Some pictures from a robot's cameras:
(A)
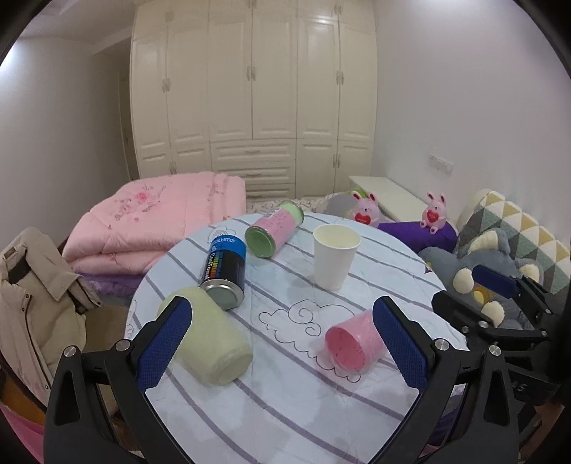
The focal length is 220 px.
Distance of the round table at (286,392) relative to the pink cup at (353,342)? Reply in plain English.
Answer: Roughly 0.092 m.
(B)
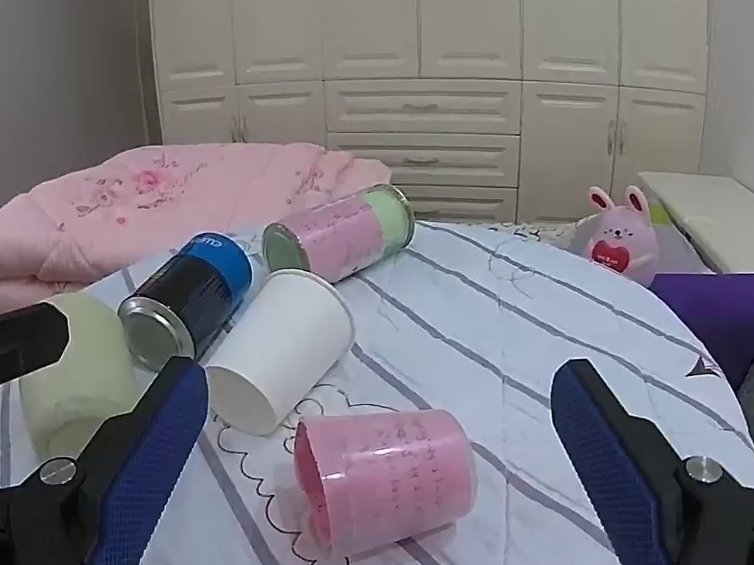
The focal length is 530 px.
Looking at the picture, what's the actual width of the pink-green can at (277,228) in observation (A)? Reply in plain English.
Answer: 0.064 m wide.
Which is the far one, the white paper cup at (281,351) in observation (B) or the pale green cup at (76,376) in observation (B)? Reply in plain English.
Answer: I think the white paper cup.
